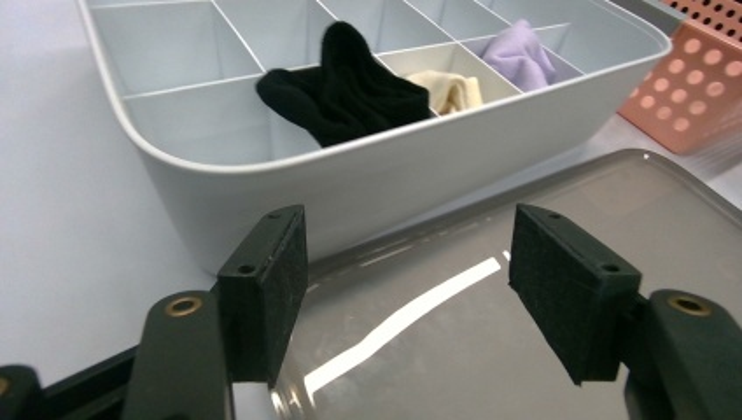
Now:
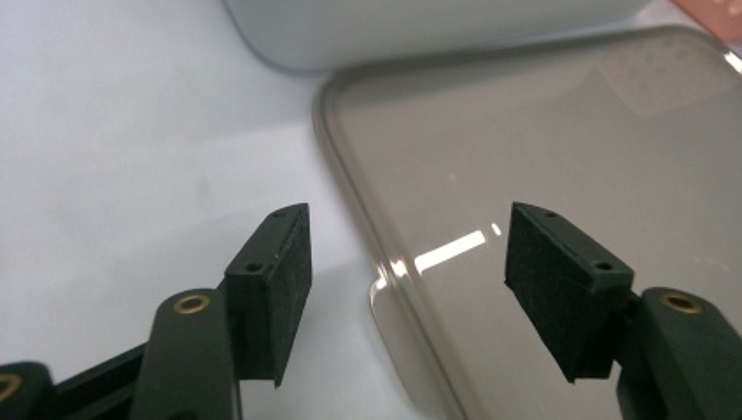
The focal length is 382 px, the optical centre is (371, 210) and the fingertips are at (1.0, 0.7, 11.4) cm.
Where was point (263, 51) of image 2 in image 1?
[204, 264]
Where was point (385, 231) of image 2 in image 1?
out of view
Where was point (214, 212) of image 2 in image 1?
out of view
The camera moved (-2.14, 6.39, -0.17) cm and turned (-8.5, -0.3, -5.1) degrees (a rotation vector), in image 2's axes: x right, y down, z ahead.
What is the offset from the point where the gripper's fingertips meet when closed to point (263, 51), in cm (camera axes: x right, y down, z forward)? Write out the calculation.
In image 1: (204, 264)
Lens distortion: small
Without the rotation = (204, 264) rotated by (8.5, 0.3, 5.1) degrees = (206, 192)
Disparity in y = 192 - 51 = 141 px
Pixels from centre = 192 - 210 = -18 px
Depth = (focal length * move down - pixels from centre * move ahead) / disparity = (382 * 6.39 - (-18) * (-0.17)) / 141 = (2440.98 - 3.06) / 141 = 2437.92 / 141 = 17.3 cm
Right of the camera = (x - centre x) * depth / focal length = (263 - 371) * 17.3 / 382 = -4.9 cm
Down from the camera = (y - centre y) * depth / focal length = (51 - 210) * 17.3 / 382 = -7.2 cm
Offset = (right, down, depth) - fingertips = (-4.9, -7.2, 17.3) - (1.0, 0.7, 11.4) = (-5.9, -7.9, 5.9) cm
Between the fingers? no
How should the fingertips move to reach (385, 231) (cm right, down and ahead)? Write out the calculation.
In image 1: out of view, so can't triangulate
Depth ≈ 14.4 cm
Right of the camera = (x - centre x) * depth / focal length = (385 - 371) * 14.4 / 382 = 0.5 cm
Down from the camera = (y - centre y) * depth / focal length = (231 - 210) * 14.4 / 382 = 0.8 cm
Offset = (right, down, depth) - fingertips = (0.5, 0.8, 14.4) - (1.0, 0.7, 11.4) = (-0.5, 0.1, 3.0) cm
Between the fingers? no
